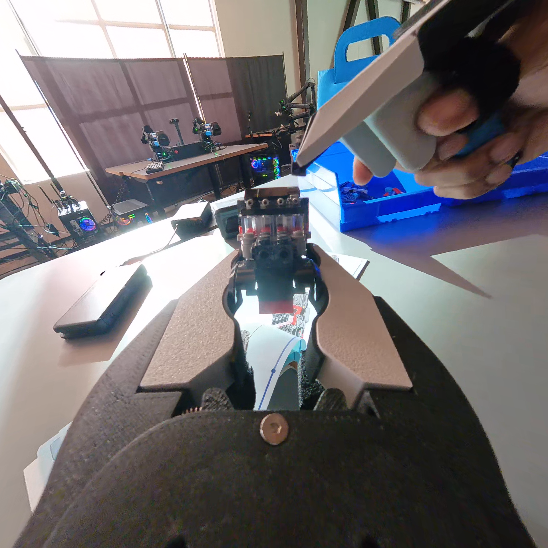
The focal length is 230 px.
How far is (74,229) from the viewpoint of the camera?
2225 mm

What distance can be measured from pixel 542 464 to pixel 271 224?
0.212m

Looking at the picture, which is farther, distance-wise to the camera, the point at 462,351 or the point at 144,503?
the point at 462,351

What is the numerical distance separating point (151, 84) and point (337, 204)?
382.3 cm

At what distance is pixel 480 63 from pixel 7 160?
3.979 m

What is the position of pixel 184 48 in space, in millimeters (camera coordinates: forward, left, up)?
(3227, 1256, 3163)

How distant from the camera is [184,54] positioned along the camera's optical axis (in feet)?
10.119

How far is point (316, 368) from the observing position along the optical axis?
7.3 cm

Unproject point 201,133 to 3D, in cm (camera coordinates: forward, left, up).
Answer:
(244.7, 77.0, 149.3)

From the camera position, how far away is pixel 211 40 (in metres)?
3.401

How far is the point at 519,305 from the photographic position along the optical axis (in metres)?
0.230

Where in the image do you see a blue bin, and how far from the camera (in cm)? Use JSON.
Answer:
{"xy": [385, 210], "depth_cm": 38.1}

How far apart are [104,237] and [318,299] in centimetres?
296.1

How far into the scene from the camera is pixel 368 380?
0.064 m

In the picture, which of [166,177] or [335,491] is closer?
[335,491]

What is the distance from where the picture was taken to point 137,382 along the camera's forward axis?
6.4 cm

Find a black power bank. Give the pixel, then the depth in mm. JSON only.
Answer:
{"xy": [100, 302], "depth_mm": 290}

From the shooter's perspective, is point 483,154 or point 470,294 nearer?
point 483,154

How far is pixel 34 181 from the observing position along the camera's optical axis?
8.613 ft
